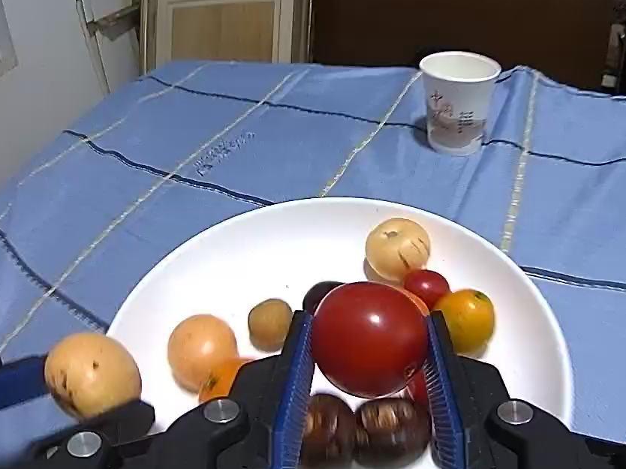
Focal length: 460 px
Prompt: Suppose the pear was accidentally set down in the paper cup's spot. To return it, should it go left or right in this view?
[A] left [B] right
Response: [A] left

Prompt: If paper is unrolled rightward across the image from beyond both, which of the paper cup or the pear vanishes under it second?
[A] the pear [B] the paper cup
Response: [B] the paper cup

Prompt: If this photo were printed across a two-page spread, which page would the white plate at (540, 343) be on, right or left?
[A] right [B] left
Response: [A] right

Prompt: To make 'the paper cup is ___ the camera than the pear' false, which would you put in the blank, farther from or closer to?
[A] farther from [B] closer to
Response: [B] closer to

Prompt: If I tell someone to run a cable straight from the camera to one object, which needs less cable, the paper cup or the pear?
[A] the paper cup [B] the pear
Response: [B] the pear

